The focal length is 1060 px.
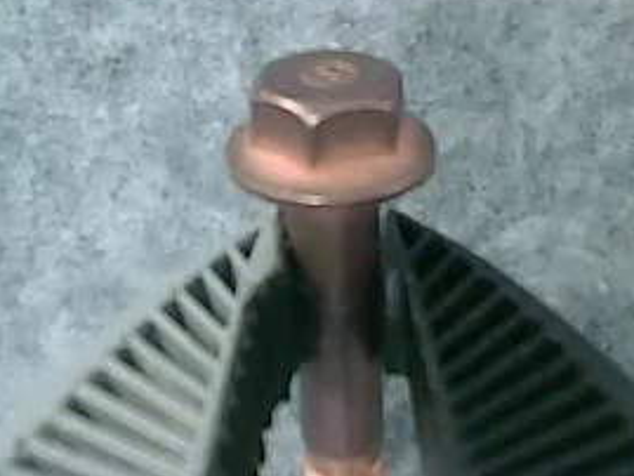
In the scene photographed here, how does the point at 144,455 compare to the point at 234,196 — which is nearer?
the point at 144,455

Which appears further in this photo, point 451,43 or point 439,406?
point 451,43

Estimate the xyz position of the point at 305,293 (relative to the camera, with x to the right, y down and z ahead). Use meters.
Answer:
(-0.001, 0.006, 0.119)

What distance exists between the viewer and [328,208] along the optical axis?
0.347 ft

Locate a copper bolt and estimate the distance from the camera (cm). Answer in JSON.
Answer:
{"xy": [331, 144], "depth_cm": 10.4}

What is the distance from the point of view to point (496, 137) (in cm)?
14.8

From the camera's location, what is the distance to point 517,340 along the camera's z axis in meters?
0.104

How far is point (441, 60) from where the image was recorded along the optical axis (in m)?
0.149

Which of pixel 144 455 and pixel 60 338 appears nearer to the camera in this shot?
pixel 144 455

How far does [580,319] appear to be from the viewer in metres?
0.145

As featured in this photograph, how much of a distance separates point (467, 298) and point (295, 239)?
1.9 centimetres

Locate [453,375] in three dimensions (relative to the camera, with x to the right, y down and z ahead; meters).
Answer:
(0.013, 0.013, 0.101)

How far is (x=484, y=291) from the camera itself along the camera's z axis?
111 mm

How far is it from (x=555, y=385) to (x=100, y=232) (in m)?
0.076

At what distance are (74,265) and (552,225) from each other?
6.6 cm

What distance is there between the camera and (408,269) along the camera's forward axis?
114 mm

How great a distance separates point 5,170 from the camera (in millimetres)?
153
